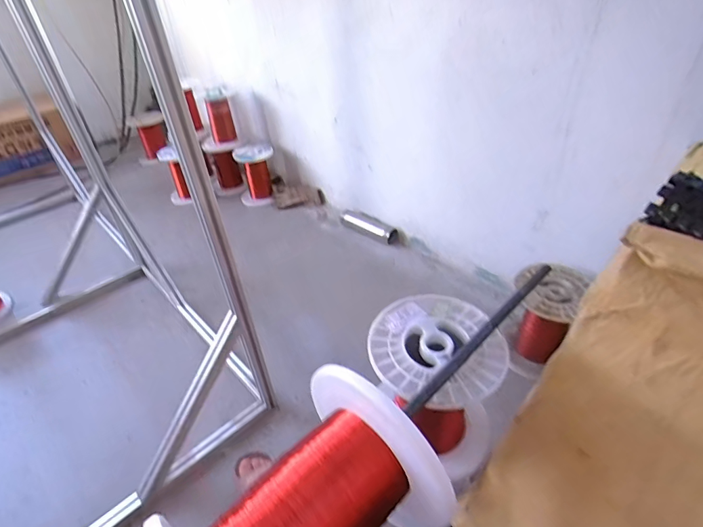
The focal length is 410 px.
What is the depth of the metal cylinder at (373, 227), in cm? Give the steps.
Edge pixels: (341, 213), (398, 240)
Actual span ≈ 24.2 cm
Apparent span = √((398 − 341)² + (240 − 213)²) = 63 px
Depth = focal length × actual span ÷ apparent span = 410 × 24.2 ÷ 63 = 157.5 cm
